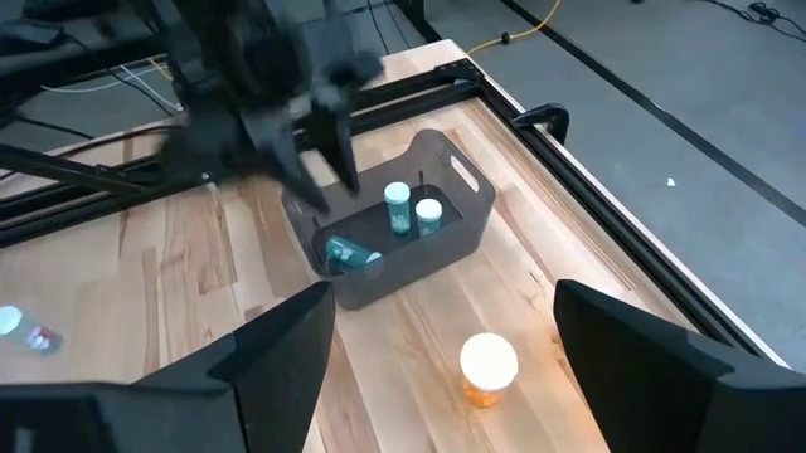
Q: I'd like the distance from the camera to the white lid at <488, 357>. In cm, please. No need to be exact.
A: 32 centimeters
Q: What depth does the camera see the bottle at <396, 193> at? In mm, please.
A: 434 millimeters
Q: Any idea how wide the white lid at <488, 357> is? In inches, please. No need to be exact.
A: 2 inches
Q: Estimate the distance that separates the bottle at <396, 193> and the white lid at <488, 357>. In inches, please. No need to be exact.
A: 8 inches
